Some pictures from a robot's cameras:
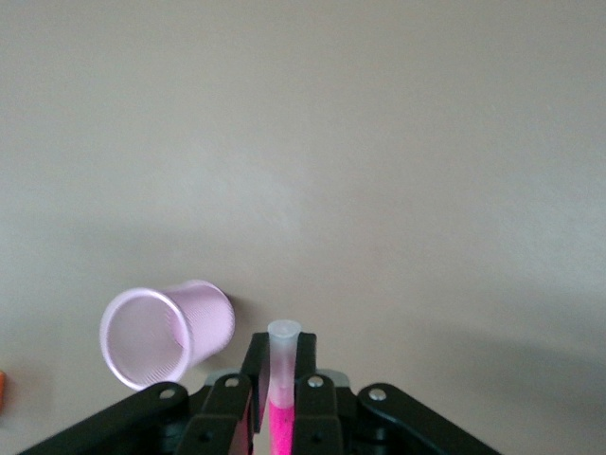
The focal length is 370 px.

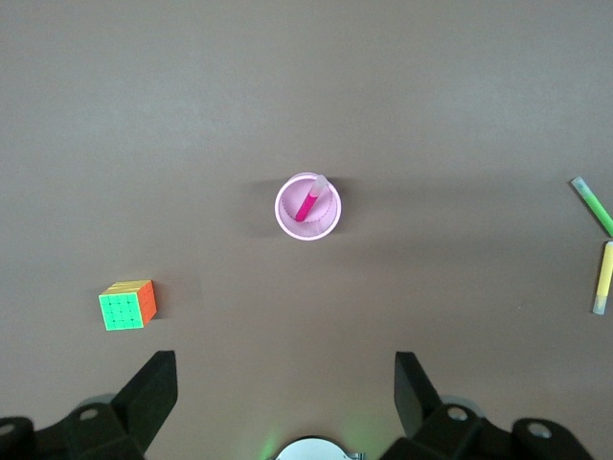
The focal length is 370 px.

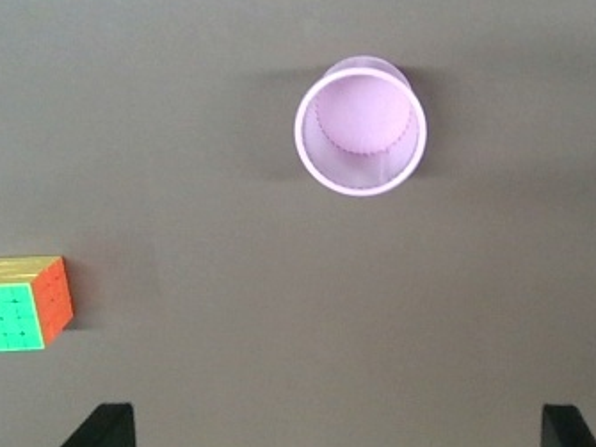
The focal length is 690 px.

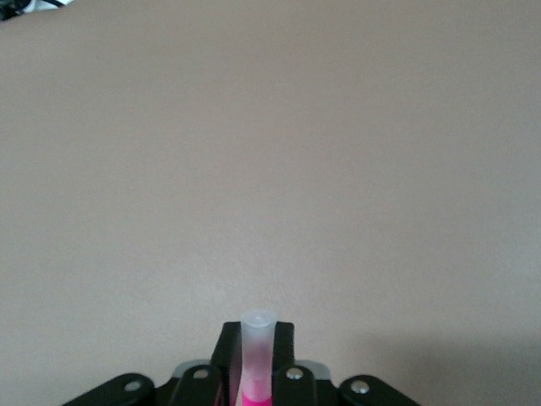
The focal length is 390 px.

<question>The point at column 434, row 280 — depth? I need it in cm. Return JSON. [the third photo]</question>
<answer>{"result_cm": 60}</answer>
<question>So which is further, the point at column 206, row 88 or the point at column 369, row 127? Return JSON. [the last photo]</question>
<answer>{"result": "point at column 206, row 88"}</answer>
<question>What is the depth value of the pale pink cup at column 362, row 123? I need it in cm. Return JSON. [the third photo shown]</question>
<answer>{"result_cm": 55}</answer>
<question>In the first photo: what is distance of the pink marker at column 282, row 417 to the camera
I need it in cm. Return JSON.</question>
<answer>{"result_cm": 17}</answer>
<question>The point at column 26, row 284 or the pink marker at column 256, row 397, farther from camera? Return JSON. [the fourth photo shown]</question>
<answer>{"result": "point at column 26, row 284"}</answer>
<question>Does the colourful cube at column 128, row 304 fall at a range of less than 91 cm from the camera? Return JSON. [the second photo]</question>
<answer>{"result": true}</answer>
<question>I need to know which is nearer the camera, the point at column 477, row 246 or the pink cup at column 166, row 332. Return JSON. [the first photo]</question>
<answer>{"result": "point at column 477, row 246"}</answer>
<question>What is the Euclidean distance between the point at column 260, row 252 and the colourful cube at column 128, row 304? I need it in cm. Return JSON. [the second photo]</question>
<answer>{"result_cm": 22}</answer>
